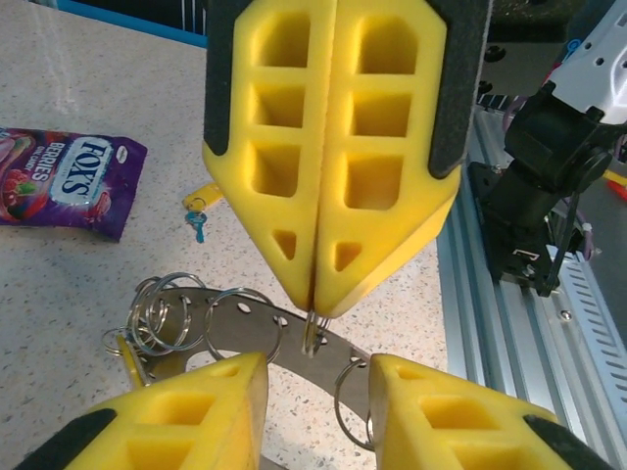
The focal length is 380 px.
the speckled tabletop at pixel (89, 284) depth from viewpoint (inches): 11
distant one of point (432, 163), the purple sweet bag at pixel (69, 180): purple sweet bag at pixel (69, 180)
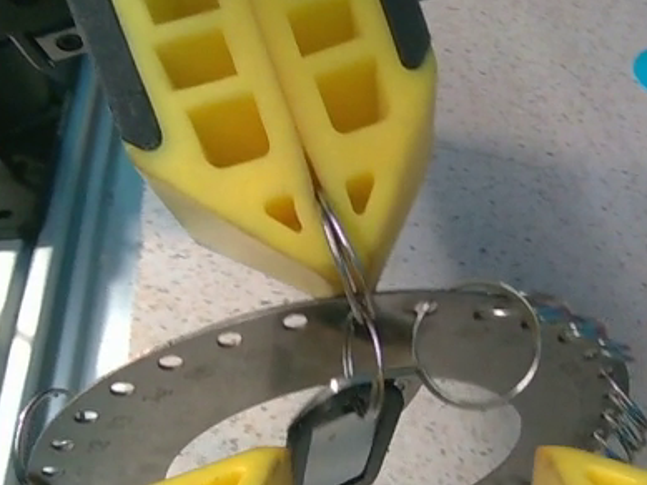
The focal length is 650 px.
the black-tagged key at pixel (341, 442) depth from viewpoint (inches): 5
distant one of point (306, 274), point (419, 460): point (419, 460)
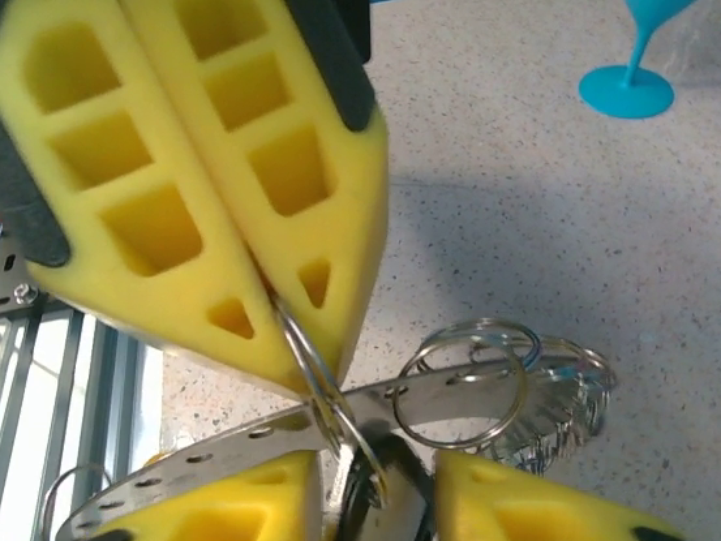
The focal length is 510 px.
point (642, 412) depth from viewpoint (inches): 10
distant one of point (117, 365), point (394, 104): point (394, 104)
